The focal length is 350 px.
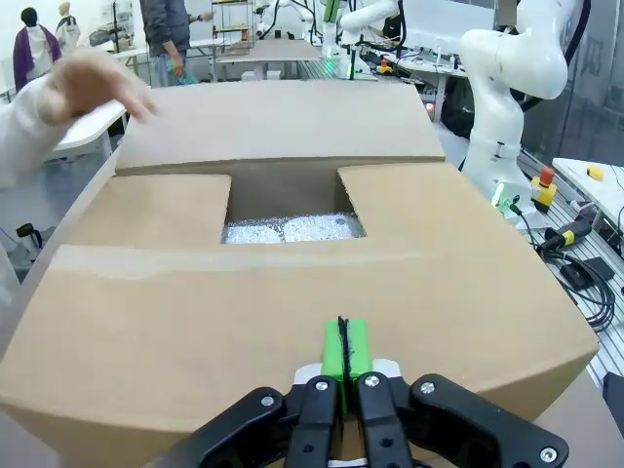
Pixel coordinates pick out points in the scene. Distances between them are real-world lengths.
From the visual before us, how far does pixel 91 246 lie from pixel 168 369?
12.1 centimetres

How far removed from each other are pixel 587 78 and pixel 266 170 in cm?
351.6

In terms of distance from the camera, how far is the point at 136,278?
180 mm

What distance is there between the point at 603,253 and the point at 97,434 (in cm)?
93.1

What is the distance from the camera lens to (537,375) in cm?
13.8

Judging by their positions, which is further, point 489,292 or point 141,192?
point 141,192

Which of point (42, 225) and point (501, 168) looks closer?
point (501, 168)

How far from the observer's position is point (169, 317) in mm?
160

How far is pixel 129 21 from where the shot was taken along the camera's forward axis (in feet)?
10.72

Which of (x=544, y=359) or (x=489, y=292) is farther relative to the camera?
(x=489, y=292)

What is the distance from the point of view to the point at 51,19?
279.9cm

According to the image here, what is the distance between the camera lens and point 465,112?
6.489 feet

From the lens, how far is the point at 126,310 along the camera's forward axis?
16.1cm

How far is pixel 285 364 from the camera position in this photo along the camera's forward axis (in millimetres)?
142

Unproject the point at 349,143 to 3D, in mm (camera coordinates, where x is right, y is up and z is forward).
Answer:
(39, 94, 341)

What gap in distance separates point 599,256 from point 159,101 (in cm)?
89.6

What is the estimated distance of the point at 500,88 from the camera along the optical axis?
1.953ft

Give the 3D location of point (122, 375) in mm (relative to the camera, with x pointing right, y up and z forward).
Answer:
(-82, -60, 131)

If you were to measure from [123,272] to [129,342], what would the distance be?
5.4 centimetres

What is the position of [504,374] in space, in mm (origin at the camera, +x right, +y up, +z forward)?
(89, -62, 136)

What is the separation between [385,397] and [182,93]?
38.3cm

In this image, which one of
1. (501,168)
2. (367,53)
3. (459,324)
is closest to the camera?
(459,324)

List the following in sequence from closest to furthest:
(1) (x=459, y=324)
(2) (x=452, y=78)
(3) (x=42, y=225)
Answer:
1. (1) (x=459, y=324)
2. (3) (x=42, y=225)
3. (2) (x=452, y=78)
